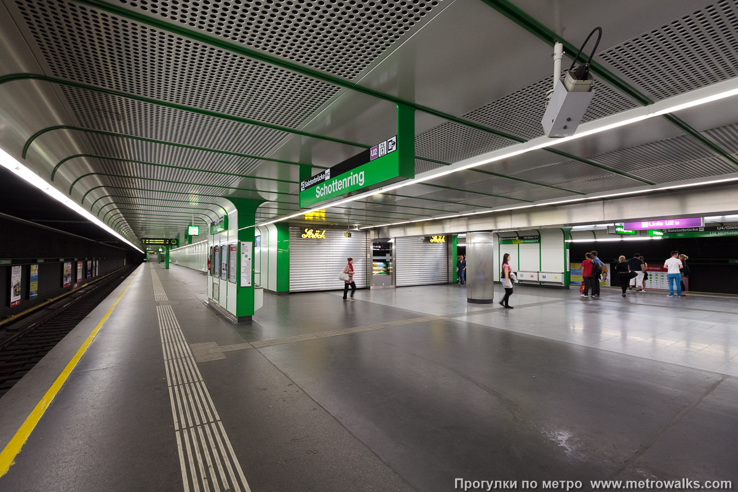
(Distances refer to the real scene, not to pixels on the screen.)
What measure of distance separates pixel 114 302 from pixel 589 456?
570 inches

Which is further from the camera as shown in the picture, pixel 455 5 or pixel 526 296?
pixel 526 296

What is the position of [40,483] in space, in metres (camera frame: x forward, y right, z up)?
(2.31, -2.37, -1.71)

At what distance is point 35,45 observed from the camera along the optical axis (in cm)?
229

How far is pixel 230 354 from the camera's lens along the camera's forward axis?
17.8 feet

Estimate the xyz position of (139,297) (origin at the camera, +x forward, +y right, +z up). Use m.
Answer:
(13.07, -9.33, -2.12)

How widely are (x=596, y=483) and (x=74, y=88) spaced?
5.35 meters

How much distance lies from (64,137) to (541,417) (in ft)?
22.4

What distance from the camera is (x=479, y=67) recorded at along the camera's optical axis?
2648mm

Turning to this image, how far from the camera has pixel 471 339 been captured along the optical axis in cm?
641

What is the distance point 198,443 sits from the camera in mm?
2816

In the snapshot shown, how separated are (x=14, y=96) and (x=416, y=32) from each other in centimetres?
387

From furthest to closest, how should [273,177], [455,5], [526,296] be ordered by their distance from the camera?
[526,296], [273,177], [455,5]

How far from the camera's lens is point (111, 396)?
3760mm

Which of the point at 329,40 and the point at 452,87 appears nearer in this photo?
the point at 329,40

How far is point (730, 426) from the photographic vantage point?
3080 millimetres

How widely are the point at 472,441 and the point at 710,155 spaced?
5.43 meters

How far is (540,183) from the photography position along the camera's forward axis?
268 inches

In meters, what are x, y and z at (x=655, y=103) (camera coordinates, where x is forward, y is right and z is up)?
(3.11, 2.77, 1.38)

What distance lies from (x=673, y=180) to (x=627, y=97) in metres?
4.80

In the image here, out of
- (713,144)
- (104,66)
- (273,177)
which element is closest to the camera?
(104,66)

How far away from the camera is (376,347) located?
582 cm

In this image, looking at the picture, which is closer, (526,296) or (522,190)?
(522,190)
